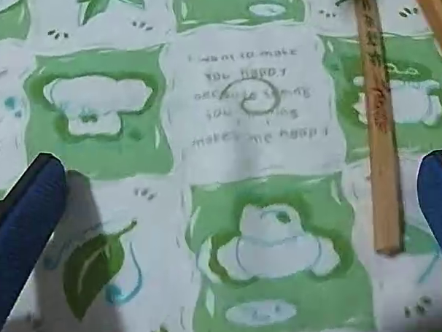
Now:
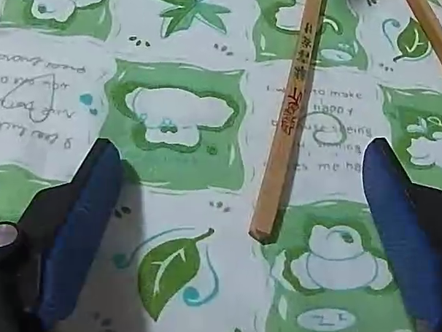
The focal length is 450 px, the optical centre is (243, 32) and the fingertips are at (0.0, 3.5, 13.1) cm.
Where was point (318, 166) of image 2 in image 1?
[248, 139]
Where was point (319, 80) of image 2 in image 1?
[247, 41]
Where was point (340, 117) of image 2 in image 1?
[272, 79]
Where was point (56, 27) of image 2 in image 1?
out of view
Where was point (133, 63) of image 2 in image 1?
[53, 57]
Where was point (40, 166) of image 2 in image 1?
out of view
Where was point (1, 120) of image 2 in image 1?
out of view
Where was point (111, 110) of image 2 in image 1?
[33, 108]
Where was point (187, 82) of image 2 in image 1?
[105, 67]
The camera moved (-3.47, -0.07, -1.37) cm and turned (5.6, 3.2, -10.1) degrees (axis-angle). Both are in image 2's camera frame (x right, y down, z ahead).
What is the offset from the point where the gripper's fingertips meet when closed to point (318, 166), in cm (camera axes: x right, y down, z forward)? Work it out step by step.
Match in image 1: (248, 139)
Lens distortion: small
Without the rotation = (248, 139) rotated by (-5.6, -3.2, 10.1) degrees = (199, 184)
Disparity in x = 199 − 318 = -119 px
Pixels from centre = 199 − 243 = -44 px
Depth = (focal length × move right − pixels from centre × move ahead) ÷ disparity = (450 × (-3.47) − (-44) × (-1.37)) ÷ (-119) = (-1561.5 − 60.28) ÷ (-119) = -1621.78 ÷ (-119) = 13.6 cm
Right of the camera ≈ 2.3 cm
Down from the camera ≈ 4.2 cm
Offset = (right, down, depth) − fingertips = (2.3, 4.2, 13.6) − (0.0, 3.5, 13.1) = (2.3, 0.7, 0.5) cm
If I closed now, would that point be between the fingertips? maybe
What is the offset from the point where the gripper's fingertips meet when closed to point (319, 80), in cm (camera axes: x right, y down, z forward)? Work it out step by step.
Match in image 1: (247, 41)
Lens distortion: small
Without the rotation = (247, 41) rotated by (-5.6, -3.2, 10.1) degrees = (216, 83)
Disparity in x = 216 − 319 = -103 px
Pixels from centre = 216 − 243 = -27 px
Depth = (focal length × move right − pixels from centre × move ahead) ÷ disparity = (450 × (-3.47) − (-27) × (-1.37)) ÷ (-103) = (-1561.5 − 36.99) ÷ (-103) = -1598.49 ÷ (-103) = 15.5 cm
Right of the camera = (x − centre x) × depth ÷ focal length = (319 − 243) × 15.5 ÷ 450 = 2.6 cm
Down from the camera = (y − centre y) × depth ÷ focal length = (80 − 32) × 15.5 ÷ 450 = 1.7 cm
Offset = (right, down, depth) − fingertips = (2.6, 1.7, 15.5) − (0.0, 3.5, 13.1) = (2.6, -1.8, 2.4) cm
If I closed now, would that point be between the fingertips? no
